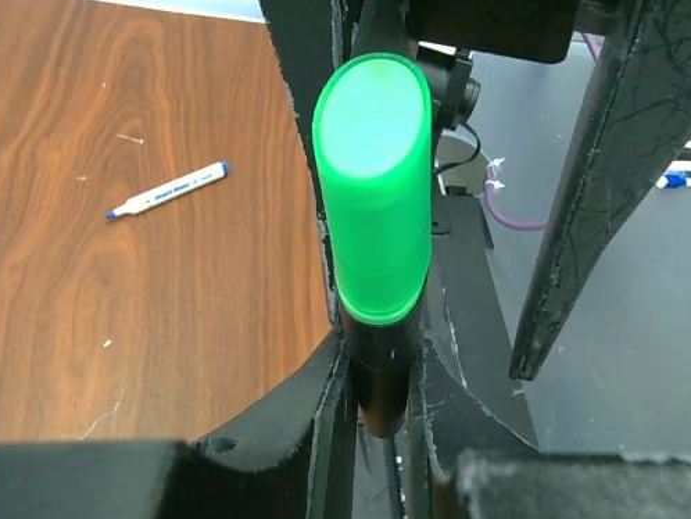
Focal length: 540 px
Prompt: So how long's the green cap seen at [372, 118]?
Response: ~4.5 cm

